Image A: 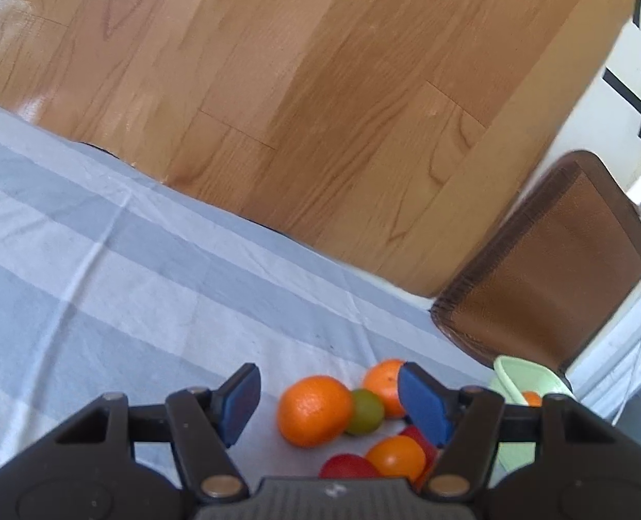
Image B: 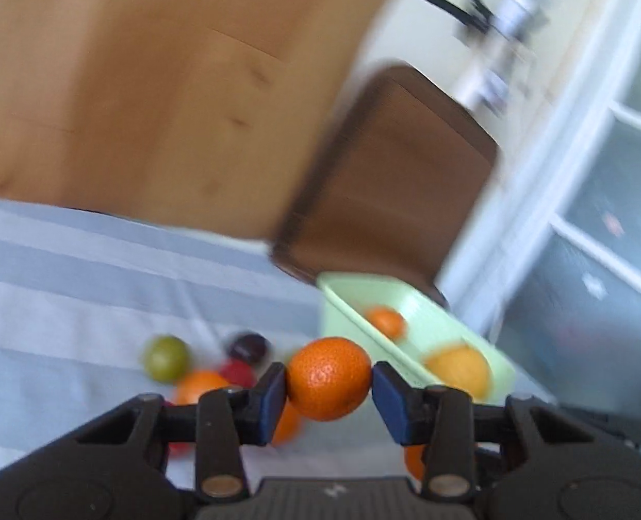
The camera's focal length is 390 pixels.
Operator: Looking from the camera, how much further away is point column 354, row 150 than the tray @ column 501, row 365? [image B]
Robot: I'd say 12.5 cm.
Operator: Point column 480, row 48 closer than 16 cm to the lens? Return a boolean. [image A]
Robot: false
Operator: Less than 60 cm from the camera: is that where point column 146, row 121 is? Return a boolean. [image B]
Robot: true
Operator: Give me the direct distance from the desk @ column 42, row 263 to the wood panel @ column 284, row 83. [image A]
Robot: Best guess: 26.6 cm.
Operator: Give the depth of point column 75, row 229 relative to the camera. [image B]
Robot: I'd say 30.3 cm.
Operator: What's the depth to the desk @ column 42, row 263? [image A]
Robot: Its depth is about 16.7 cm.
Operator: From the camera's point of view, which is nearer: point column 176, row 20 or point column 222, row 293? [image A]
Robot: Point column 222, row 293 is closest.
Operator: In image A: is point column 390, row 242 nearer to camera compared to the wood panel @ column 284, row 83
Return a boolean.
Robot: false
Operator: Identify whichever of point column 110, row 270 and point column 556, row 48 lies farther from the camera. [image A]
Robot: That's point column 556, row 48.
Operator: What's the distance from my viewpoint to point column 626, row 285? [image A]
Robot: Depth: 51.4 cm.
